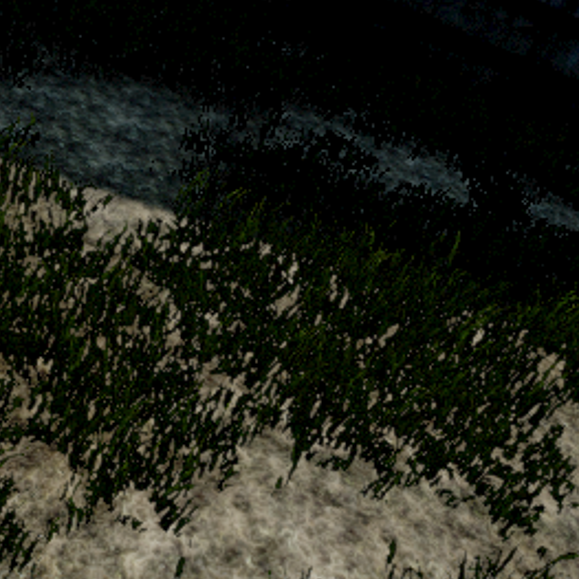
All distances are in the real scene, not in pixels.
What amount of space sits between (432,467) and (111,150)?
4.37m

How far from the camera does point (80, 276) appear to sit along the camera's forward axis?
4.92 m

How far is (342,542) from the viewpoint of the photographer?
441 cm

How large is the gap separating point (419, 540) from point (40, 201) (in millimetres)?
3993

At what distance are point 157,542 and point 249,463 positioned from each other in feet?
2.87

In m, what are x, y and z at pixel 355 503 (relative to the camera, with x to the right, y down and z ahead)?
(0.43, 1.39, 4.70)

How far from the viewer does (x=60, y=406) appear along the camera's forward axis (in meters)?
4.20

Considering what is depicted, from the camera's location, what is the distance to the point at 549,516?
5.35 m

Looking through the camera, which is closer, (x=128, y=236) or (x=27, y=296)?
(x=27, y=296)

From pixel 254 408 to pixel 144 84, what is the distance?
211 inches

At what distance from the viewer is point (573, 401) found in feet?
21.8

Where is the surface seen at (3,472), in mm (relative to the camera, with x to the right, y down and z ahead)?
(-1558, 985, 3874)

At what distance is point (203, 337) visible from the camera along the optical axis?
5047 millimetres

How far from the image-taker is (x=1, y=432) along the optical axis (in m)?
3.77

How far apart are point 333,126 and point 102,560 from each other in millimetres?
7623

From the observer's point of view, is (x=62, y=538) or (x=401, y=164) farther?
(x=401, y=164)

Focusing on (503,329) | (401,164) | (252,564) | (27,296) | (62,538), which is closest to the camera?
(62,538)

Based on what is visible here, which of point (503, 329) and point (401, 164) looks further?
point (401, 164)

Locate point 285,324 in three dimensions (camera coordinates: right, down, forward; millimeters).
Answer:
(-39, 266, 5532)

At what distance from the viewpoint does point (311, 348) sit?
5727 mm

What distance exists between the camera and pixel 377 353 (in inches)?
229

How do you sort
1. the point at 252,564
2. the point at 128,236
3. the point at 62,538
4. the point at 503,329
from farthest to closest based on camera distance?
the point at 503,329 > the point at 128,236 > the point at 252,564 > the point at 62,538

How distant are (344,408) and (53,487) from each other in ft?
7.42
